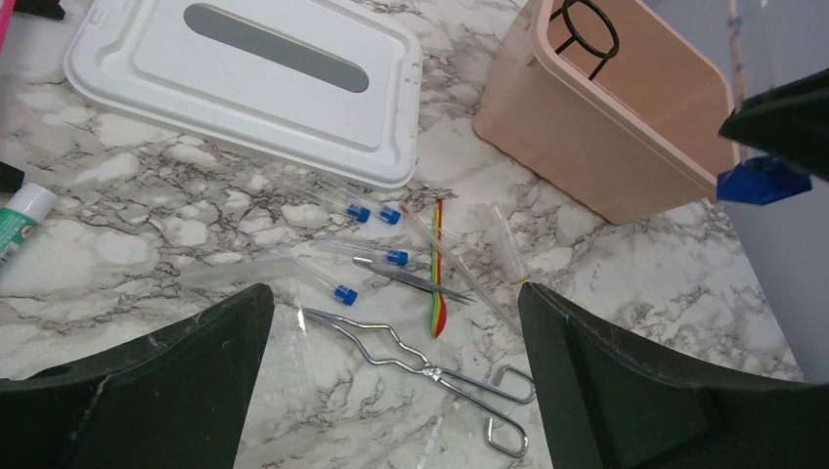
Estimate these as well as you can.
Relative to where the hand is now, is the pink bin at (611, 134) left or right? Right
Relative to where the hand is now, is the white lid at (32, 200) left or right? Left
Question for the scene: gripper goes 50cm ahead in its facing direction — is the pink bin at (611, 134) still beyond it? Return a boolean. False
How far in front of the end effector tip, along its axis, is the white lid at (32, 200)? Approx. 0.112m
